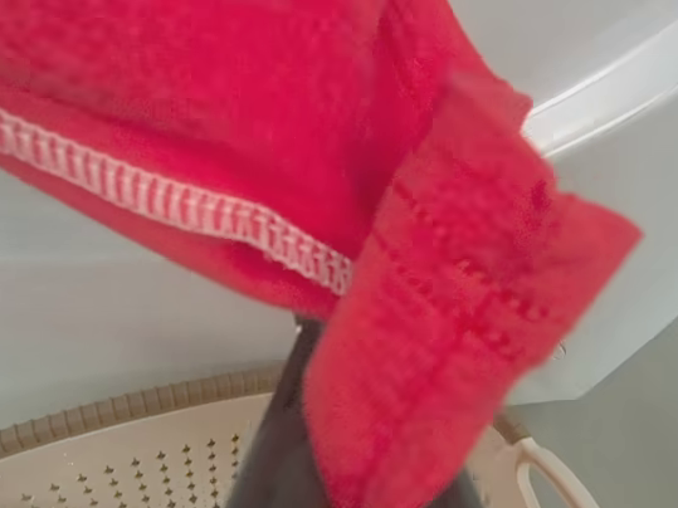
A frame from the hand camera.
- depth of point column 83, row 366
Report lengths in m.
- roughly 0.277 meters
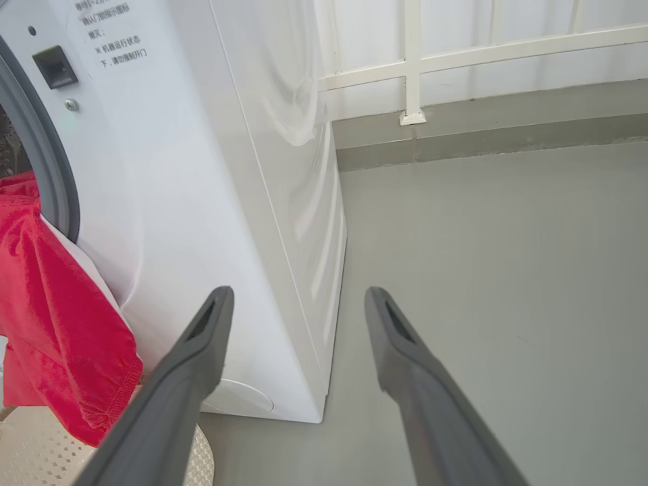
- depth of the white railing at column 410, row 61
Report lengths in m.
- roughly 1.027 meters
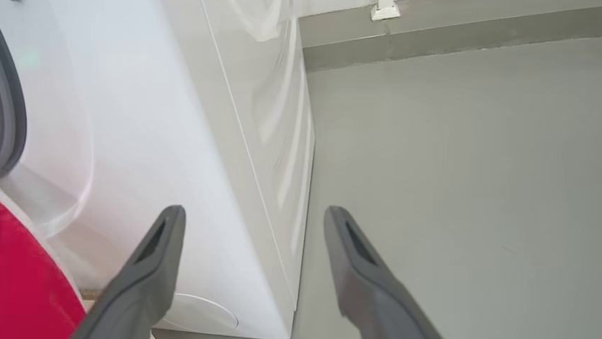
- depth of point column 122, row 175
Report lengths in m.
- roughly 0.268 meters
